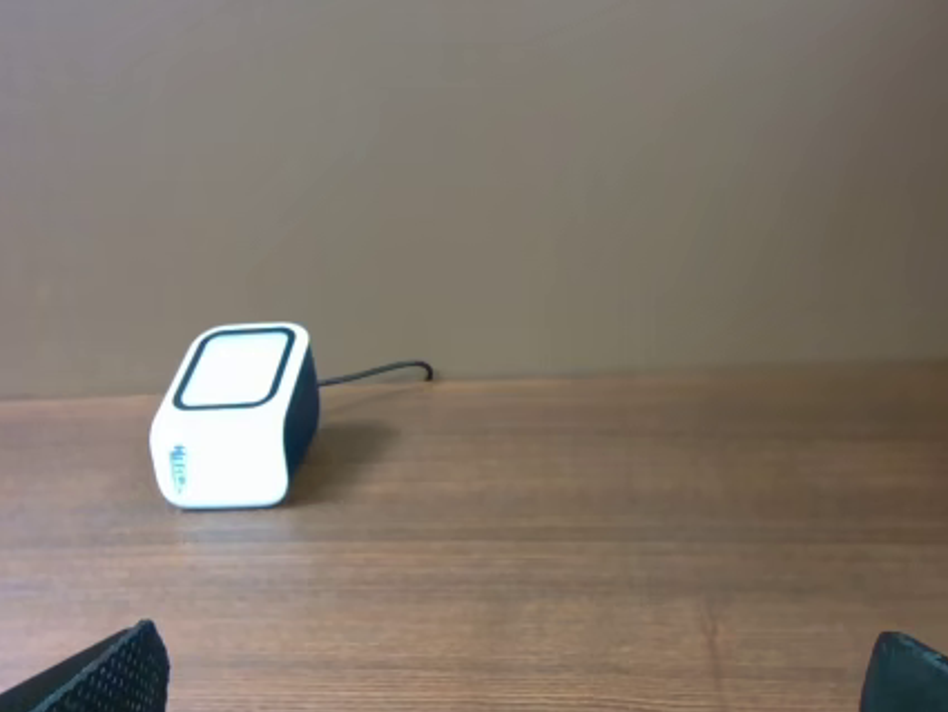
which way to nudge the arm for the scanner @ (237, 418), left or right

Left!

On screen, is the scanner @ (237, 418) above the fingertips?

Yes.

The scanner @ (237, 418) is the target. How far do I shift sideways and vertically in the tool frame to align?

Shift 7.0 inches left and 5.1 inches down.

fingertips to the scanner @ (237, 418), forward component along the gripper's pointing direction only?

Something like 13.3 inches.

